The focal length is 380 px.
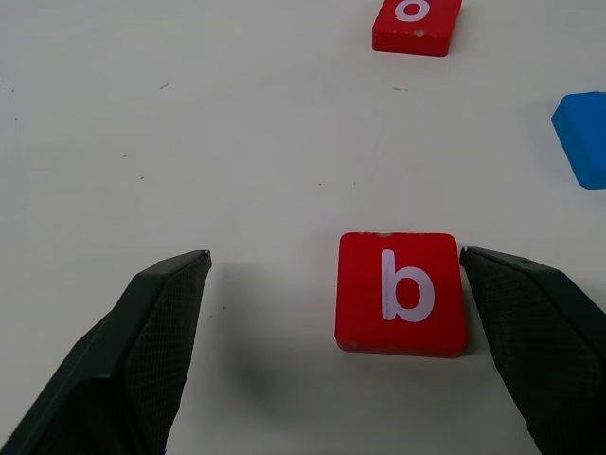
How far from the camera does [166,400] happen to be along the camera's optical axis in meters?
0.070

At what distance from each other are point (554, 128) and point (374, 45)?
0.249 ft

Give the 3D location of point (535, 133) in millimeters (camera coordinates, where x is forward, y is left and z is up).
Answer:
(128, -83, 33)

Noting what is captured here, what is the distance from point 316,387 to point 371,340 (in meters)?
0.020

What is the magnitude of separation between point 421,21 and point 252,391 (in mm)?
149

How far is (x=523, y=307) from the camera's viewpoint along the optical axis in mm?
75

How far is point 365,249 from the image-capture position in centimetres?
10.1

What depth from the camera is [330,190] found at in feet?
0.411

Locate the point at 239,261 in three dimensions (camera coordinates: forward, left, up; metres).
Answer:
(0.116, 0.018, -0.010)

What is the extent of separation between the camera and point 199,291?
9.0 cm

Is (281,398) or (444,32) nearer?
(281,398)

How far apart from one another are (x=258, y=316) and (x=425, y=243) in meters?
0.051

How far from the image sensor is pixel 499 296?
0.272 feet

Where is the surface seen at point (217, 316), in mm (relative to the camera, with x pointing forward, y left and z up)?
(108, 23, -26)

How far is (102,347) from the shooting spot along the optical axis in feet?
0.197

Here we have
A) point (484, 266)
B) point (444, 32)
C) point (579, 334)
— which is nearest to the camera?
point (579, 334)

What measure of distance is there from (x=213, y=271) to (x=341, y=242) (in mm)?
41

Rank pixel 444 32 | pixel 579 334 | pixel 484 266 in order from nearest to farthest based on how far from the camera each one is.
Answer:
pixel 579 334, pixel 484 266, pixel 444 32

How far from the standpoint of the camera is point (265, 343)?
10.3 cm

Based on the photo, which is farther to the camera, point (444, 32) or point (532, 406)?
point (444, 32)

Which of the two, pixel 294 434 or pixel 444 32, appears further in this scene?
pixel 444 32

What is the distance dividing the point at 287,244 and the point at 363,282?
0.030 metres

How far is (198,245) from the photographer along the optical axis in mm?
120
